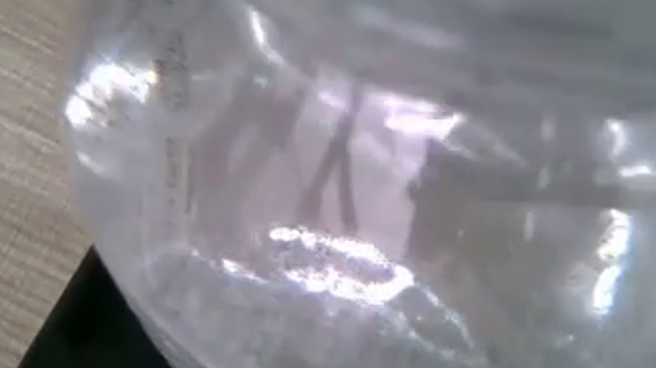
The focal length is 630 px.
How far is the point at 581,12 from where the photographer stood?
0.843ft

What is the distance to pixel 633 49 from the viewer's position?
0.832 feet

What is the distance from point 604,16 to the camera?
25.7 centimetres

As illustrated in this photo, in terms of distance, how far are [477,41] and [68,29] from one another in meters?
0.149

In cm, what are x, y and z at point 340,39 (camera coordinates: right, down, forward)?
(0.4, -5.2, 22.9)

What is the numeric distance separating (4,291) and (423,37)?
168 mm

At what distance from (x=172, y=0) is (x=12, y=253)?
0.102 metres

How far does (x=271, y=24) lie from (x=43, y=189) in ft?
0.318

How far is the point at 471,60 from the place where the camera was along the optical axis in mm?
236

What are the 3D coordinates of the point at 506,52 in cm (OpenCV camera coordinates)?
(6.6, -4.9, 24.2)

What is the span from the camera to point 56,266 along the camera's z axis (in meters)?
0.194

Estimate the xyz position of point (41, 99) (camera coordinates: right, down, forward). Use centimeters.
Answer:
(-9.8, -2.9, 21.0)

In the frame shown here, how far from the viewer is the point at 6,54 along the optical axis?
0.212m

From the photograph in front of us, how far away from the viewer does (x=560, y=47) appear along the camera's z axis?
0.248 meters

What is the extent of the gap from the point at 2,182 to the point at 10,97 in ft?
0.100

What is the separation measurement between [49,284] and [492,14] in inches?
7.41

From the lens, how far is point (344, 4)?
0.237 metres

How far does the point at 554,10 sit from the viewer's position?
0.838 feet
